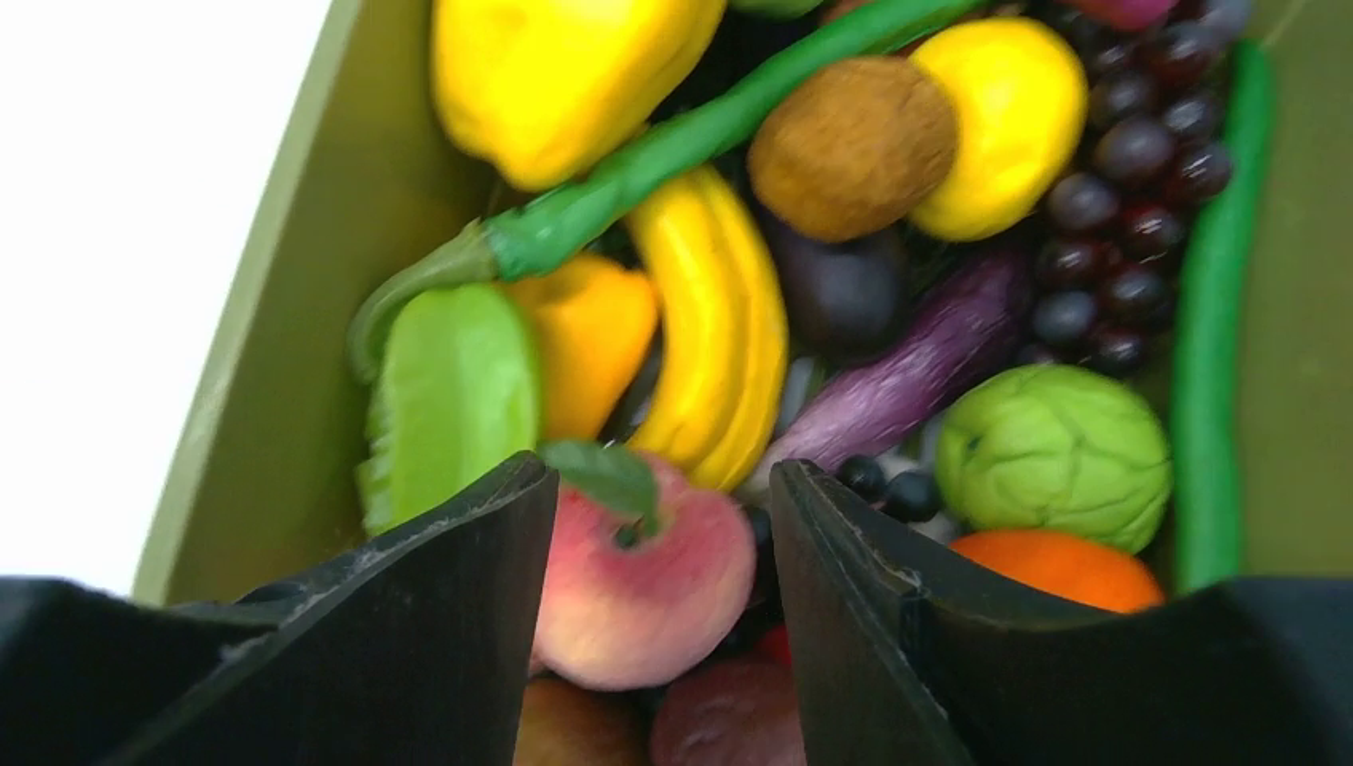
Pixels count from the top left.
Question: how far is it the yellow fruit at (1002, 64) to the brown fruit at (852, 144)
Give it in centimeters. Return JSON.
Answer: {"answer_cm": 7.1}

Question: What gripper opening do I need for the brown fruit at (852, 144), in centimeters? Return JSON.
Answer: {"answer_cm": 6.1}

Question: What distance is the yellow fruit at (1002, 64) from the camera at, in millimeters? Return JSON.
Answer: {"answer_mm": 224}

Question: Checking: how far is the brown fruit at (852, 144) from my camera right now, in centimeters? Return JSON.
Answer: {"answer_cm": 19.8}

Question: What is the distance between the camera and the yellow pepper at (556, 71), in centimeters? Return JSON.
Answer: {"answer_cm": 17.2}

